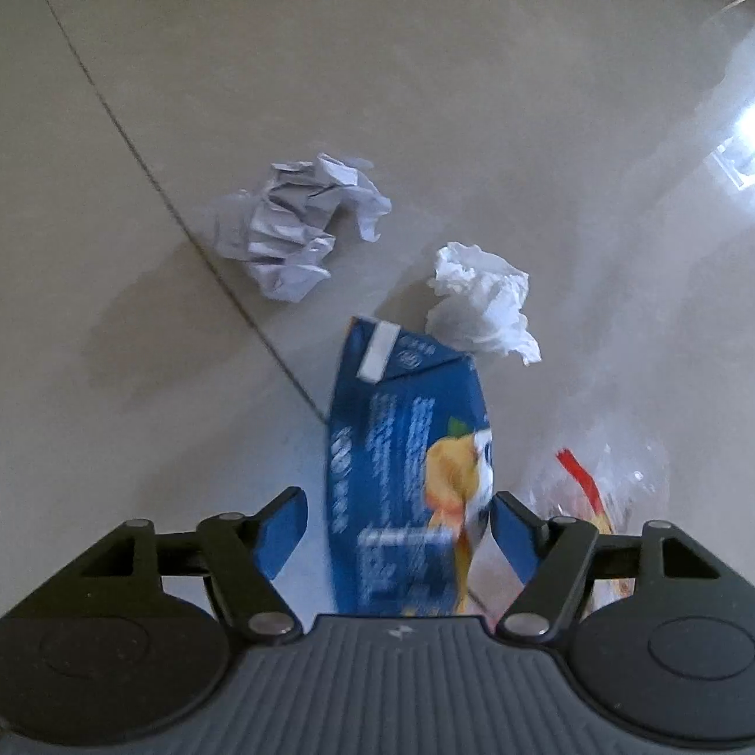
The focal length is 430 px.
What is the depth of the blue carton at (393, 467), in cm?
12.1
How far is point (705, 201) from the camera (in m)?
0.215
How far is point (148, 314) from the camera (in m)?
0.155
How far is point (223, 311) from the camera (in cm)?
16.1
